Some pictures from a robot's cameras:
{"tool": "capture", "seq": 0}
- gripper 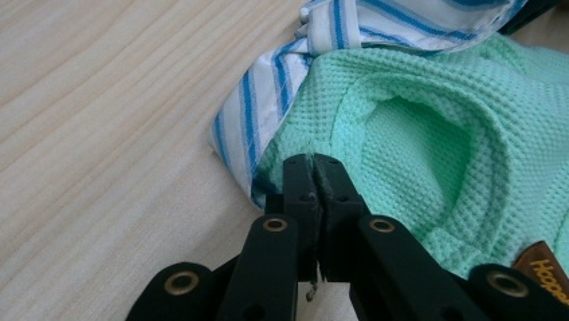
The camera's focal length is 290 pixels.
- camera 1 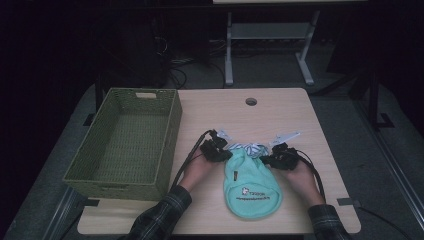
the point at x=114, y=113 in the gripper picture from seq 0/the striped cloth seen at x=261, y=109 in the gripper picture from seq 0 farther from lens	point at x=114, y=113 in the gripper picture from seq 0
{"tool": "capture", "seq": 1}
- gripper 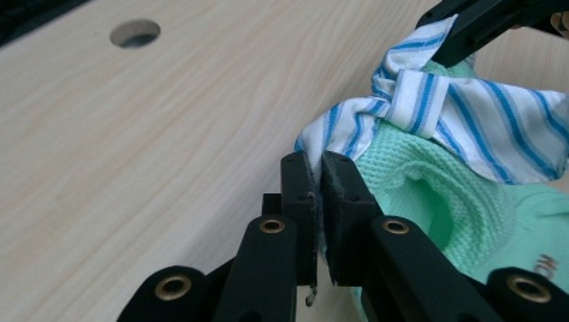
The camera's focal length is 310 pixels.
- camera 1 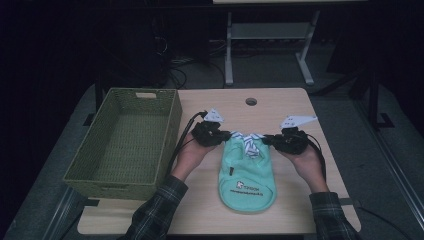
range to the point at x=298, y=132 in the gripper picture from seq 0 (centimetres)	10.6
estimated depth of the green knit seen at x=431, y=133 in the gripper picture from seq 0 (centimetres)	11.1
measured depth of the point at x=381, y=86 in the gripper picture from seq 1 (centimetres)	13.0
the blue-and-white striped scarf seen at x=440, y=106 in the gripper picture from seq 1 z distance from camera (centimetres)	13.0
